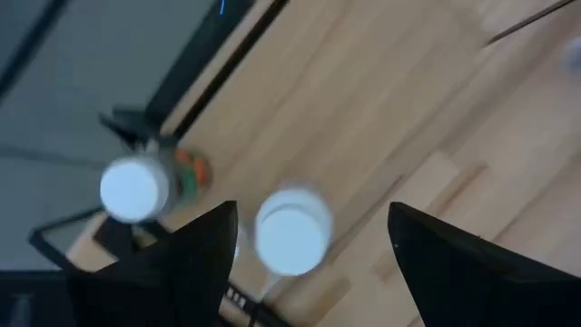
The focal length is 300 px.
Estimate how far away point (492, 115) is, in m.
0.359
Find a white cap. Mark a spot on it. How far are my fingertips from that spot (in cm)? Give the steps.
Where the fingertips would meet: at (319, 217), depth ≈ 11.0 cm
White cap: at (133, 180), depth ≈ 22.8 cm
Forward = object depth − fingertip depth = 22.8 − 11.0 = 11.8 cm
Right of the fingertips ≈ -13.4 cm
Down from the fingertips ≈ -0.8 cm
Total distance = √(forward² + right² + down²) = √(11.8² + (-13.4)² + (-0.8)²) = 17.9 cm
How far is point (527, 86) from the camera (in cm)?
35.3
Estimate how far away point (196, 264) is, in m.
0.068
